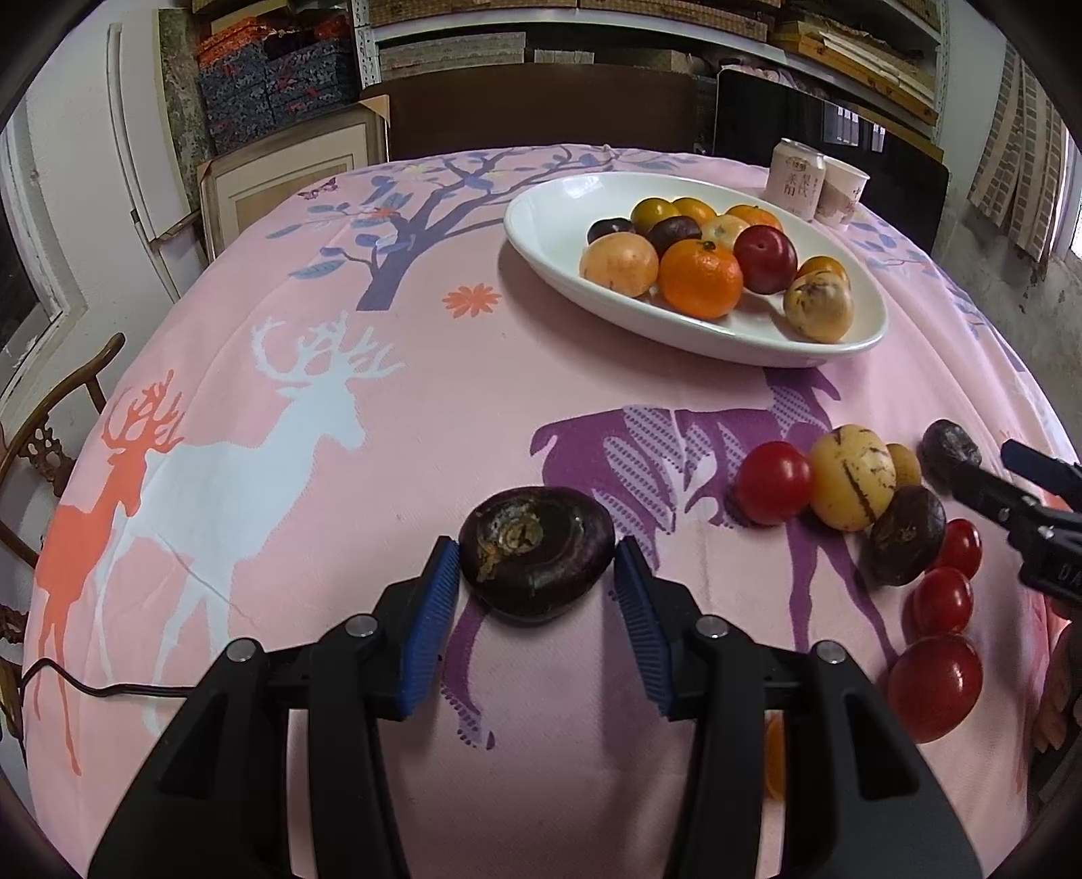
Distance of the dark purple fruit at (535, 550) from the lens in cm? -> As far as I can tell, the dark purple fruit at (535, 550) is 11.2 centimetres from the camera.
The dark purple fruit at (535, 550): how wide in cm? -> For the dark purple fruit at (535, 550), the width is 4.4 centimetres.
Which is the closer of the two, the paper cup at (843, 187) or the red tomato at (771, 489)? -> Between the paper cup at (843, 187) and the red tomato at (771, 489), the one more in the foreground is the red tomato.
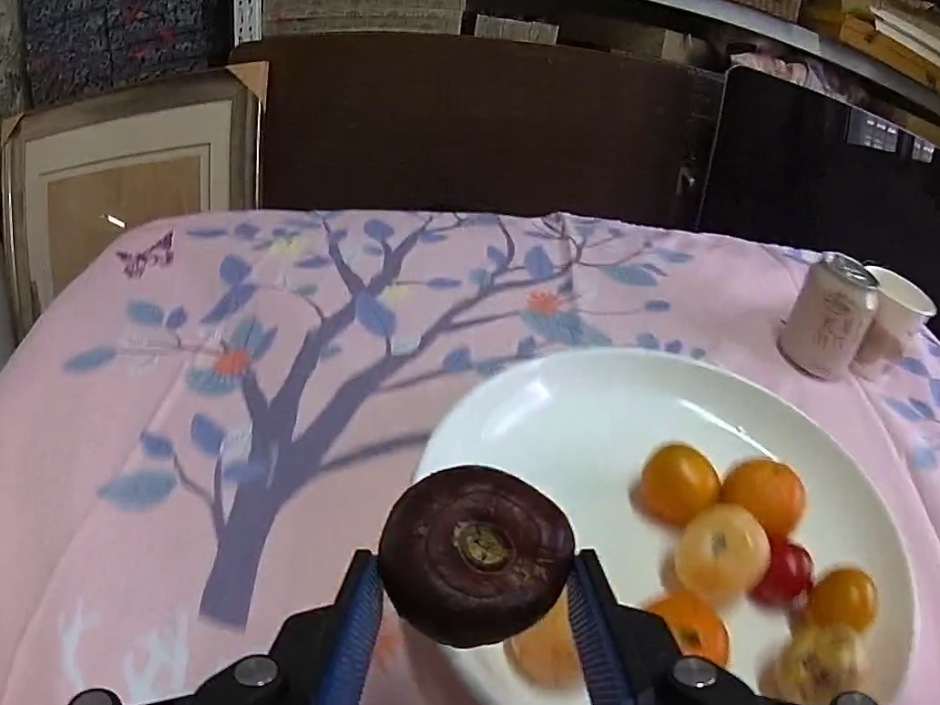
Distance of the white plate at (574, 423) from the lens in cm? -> As far as I can tell, the white plate at (574, 423) is 30.4 centimetres from the camera.
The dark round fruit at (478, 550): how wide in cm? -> For the dark round fruit at (478, 550), the width is 4.0 centimetres.
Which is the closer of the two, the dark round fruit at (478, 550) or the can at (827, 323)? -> Between the dark round fruit at (478, 550) and the can at (827, 323), the one more in the foreground is the dark round fruit.
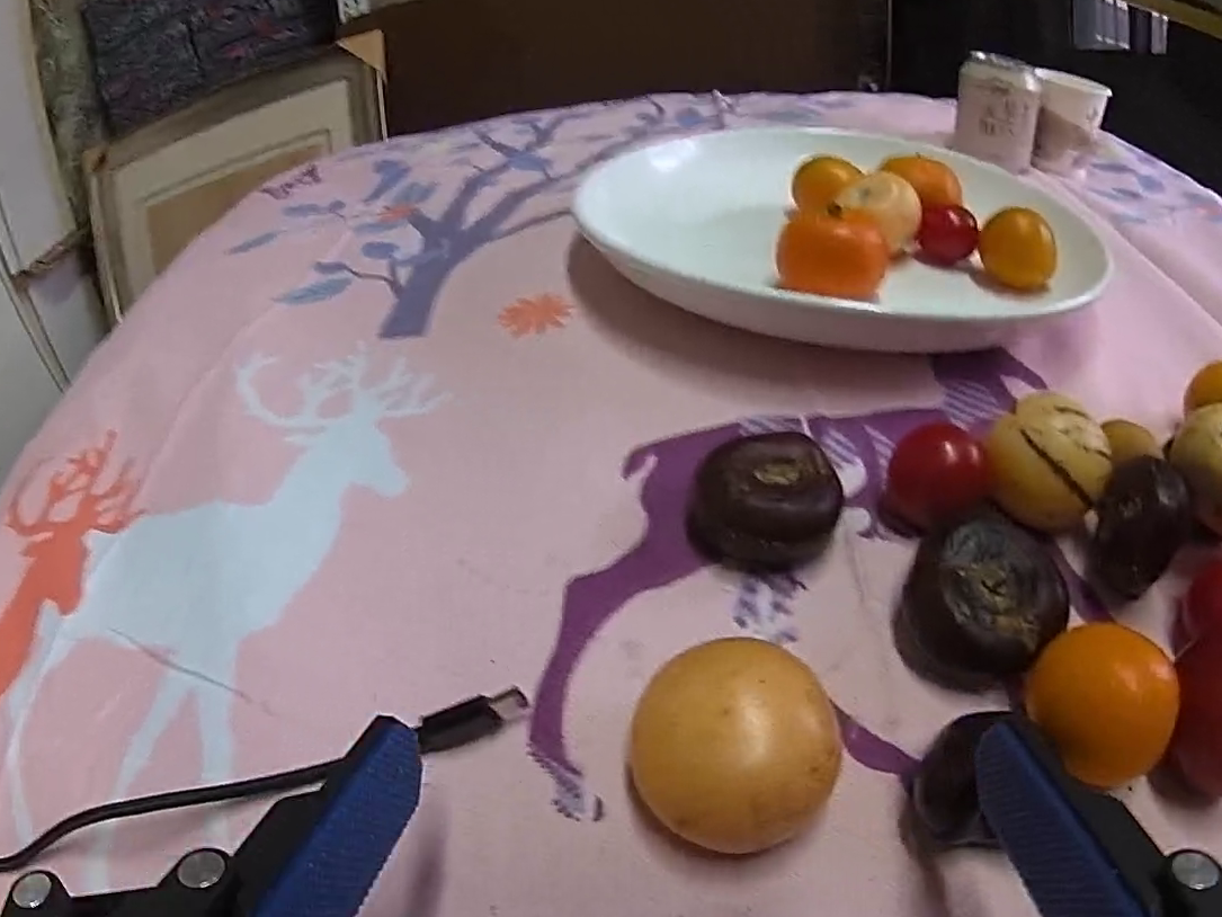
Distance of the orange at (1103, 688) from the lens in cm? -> As far as I can tell, the orange at (1103, 688) is 12.2 centimetres from the camera.
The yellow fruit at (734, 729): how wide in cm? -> For the yellow fruit at (734, 729), the width is 4.1 centimetres.
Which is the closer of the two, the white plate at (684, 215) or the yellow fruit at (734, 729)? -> Between the white plate at (684, 215) and the yellow fruit at (734, 729), the one more in the foreground is the yellow fruit.
